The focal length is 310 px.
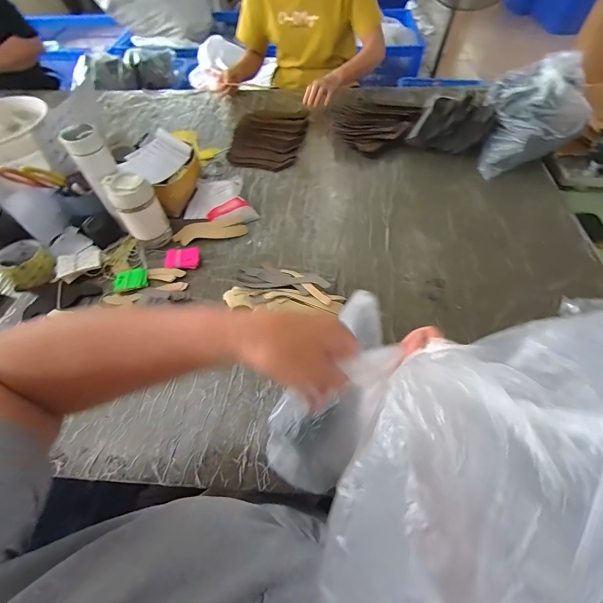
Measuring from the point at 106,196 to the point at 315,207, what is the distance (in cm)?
45.2

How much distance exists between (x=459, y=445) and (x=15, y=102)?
1098 mm

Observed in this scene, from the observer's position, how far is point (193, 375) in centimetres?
53.7

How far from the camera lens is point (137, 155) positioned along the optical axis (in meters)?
0.742

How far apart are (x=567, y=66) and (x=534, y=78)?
0.057 m

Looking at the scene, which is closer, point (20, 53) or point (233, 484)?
point (233, 484)

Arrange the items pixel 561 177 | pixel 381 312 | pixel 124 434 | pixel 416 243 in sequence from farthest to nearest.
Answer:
pixel 561 177 > pixel 416 243 > pixel 381 312 > pixel 124 434

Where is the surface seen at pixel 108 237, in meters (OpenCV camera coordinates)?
(-0.435, -0.144, 0.701)

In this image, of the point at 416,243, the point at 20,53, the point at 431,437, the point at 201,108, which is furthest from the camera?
the point at 20,53

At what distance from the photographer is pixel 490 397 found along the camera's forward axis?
20.0cm

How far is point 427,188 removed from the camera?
77.4 centimetres

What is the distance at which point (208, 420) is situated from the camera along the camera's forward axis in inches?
19.63

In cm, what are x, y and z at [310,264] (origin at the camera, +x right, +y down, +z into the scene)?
(2.0, -8.1, 67.6)

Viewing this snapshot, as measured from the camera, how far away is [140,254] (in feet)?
2.313

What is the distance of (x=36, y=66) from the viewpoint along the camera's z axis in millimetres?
1231

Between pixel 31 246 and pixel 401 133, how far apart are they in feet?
3.090

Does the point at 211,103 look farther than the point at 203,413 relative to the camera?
Yes

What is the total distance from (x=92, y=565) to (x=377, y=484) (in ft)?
0.643

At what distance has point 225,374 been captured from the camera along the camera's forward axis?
538 millimetres

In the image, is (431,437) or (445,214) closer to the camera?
(431,437)

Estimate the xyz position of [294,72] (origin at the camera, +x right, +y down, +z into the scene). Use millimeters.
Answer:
(-24, -833, 1132)

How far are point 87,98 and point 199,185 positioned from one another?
0.310 metres

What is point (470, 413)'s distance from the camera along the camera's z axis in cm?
19.5
